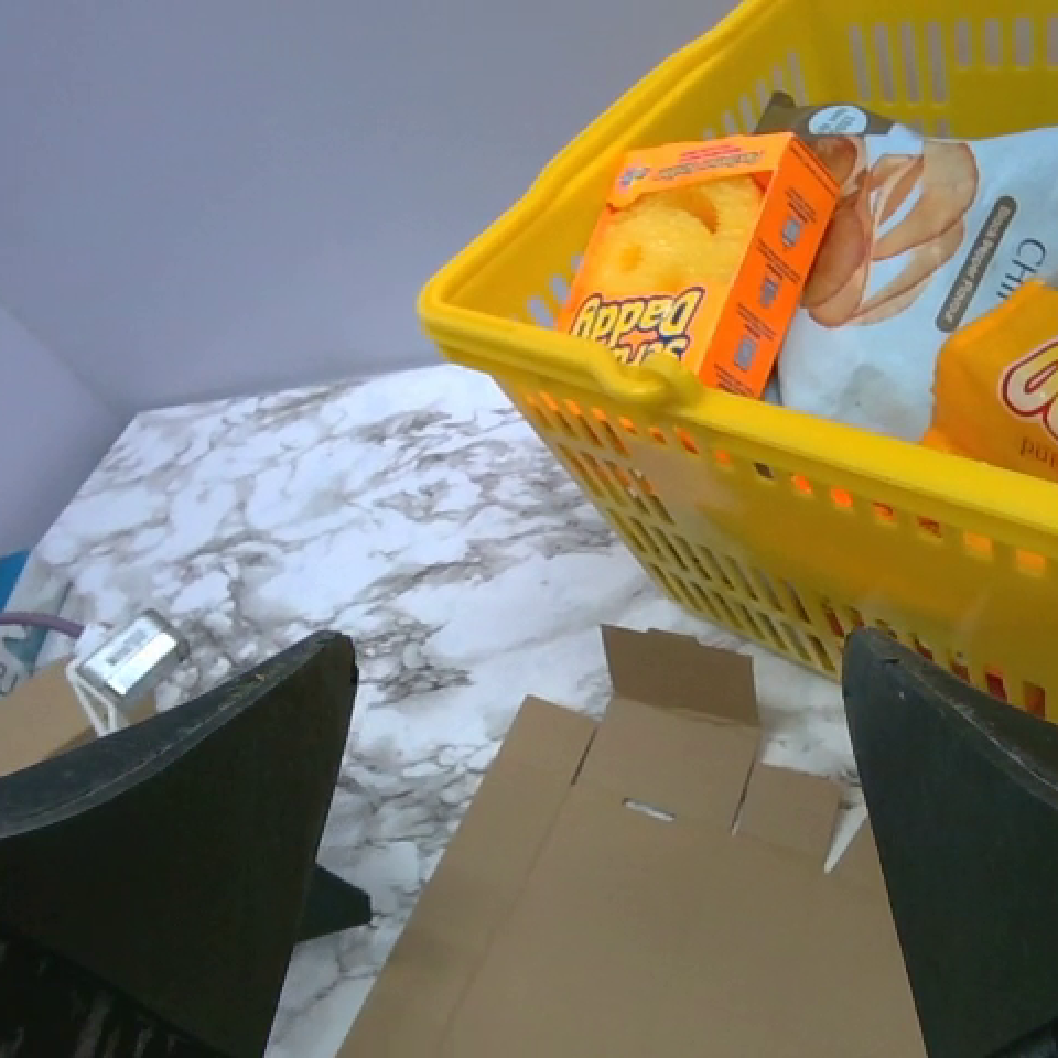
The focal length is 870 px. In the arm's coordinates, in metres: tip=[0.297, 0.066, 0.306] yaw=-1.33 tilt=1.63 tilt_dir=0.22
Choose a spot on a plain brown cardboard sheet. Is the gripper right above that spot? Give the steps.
Plain brown cardboard sheet: at (631, 898)
Going straight down, the gripper lands at: (851, 1048)
Offset right in the picture ~ -0.093 m
Offset up in the picture ~ 0.073 m
Picture right, in the arm's axes = (cos(yaw), sin(yaw)) = (cos(-1.33), sin(-1.33)) = (0.238, -0.971)
Picture up, in the arm's axes = (-sin(yaw), cos(yaw)) = (0.971, 0.238)
Move = offset right * picture right + offset up * picture up = -0.093 * (0.238, -0.971) + 0.073 * (0.971, 0.238) = (0.049, 0.108) m
Goal = tip + move = (0.297, 0.066) + (0.049, 0.108) = (0.346, 0.174) m
Length of the move = sqrt(0.049**2 + 0.108**2) = 0.119 m
Lined up (within 0.02 m)? 0.119 >= 0.02, so no
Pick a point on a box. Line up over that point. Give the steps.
Box: at (695, 270)
Going straight down, the gripper lands at: (851, 1048)
Offset right in the picture ~ 0.014 m, after correcting for the viewing angle (in raw pixels, the point is left of the landing spot)
Offset up in the picture ~ 0.237 m
Picture right, in the arm's axes = (cos(yaw), sin(yaw)) = (cos(-1.33), sin(-1.33)) = (0.238, -0.971)
Picture up, in the arm's axes = (-sin(yaw), cos(yaw)) = (0.971, 0.238)
Move = offset right * picture right + offset up * picture up = 0.014 * (0.238, -0.971) + 0.237 * (0.971, 0.238) = (0.233, 0.043) m
Goal = tip + move = (0.297, 0.066) + (0.233, 0.043) = (0.530, 0.109) m
Length of the move = sqrt(0.233**2 + 0.043**2) = 0.237 m
Lined up to begin with (within 0.02 m)? 0.237 >= 0.02, so no
